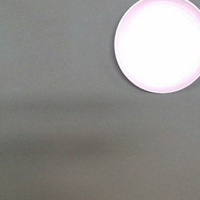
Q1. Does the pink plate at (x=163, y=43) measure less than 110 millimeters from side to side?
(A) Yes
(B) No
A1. (B) No

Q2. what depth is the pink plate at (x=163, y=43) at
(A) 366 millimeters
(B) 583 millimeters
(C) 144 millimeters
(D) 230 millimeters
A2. (B) 583 millimeters

